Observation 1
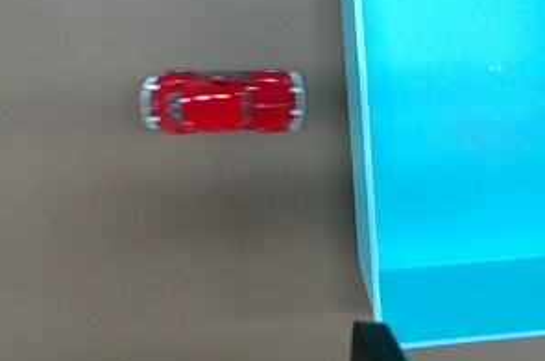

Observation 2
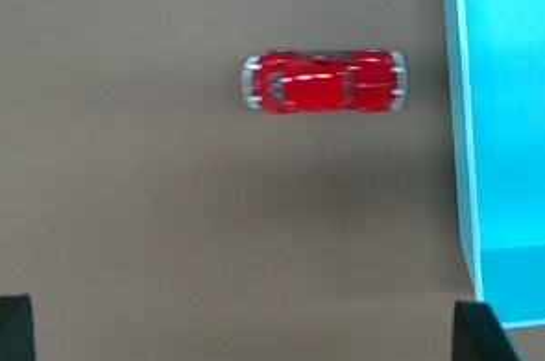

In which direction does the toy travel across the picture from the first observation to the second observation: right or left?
right
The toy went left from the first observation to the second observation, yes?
no
